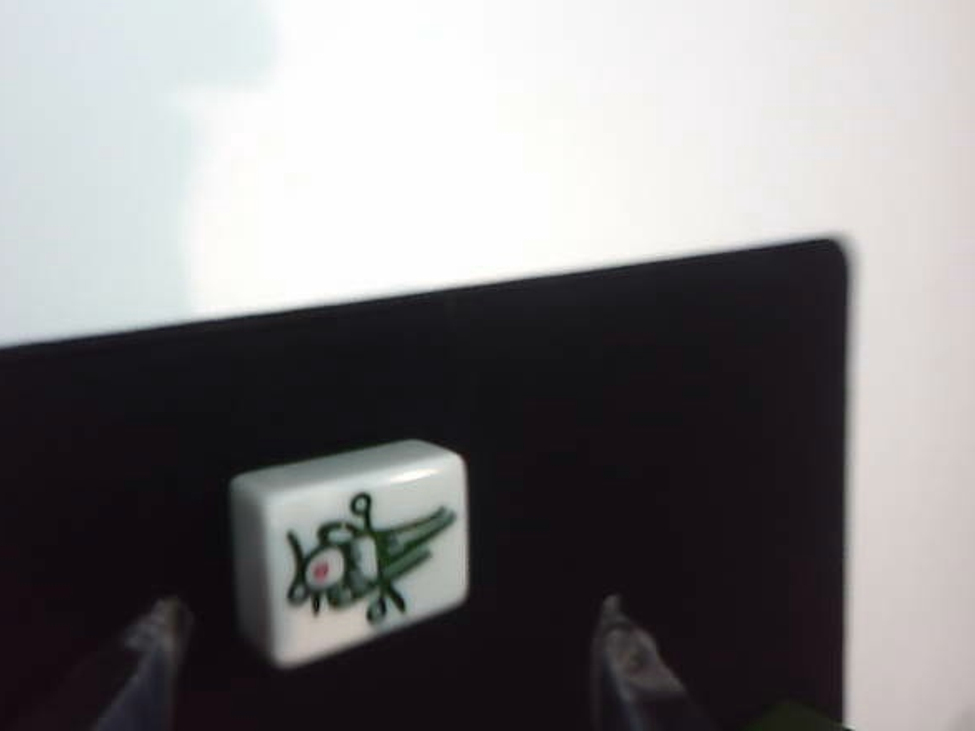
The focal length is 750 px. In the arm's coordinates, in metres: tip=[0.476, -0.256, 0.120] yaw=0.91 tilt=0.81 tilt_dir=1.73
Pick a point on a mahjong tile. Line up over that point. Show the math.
Mahjong tile: at (352, 550)
Where the gripper would land: (237, 549)
Gap right in the picture ≈ 0.020 m
Gap up in the picture ≈ -0.002 m
Picture right, in the arm's axes = (cos(yaw), sin(yaw)) = (cos(0.91), sin(0.91)) = (0.614, 0.790)
Picture up, in the arm's axes = (-sin(yaw), cos(yaw)) = (-0.790, 0.614)
Move = gap right × picture right + gap up × picture up = 0.020 × (0.614, 0.790) + (-0.002) × (-0.790, 0.614) = (0.014, 0.015) m
New position = tip + move = (0.476, -0.256) + (0.014, 0.015) = (0.490, -0.241) m
Distance to move = √(0.014² + 0.015²) = 0.021 m
Lined up before the move (within 0.02 m)? 0.021 ≥ 0.02, so no
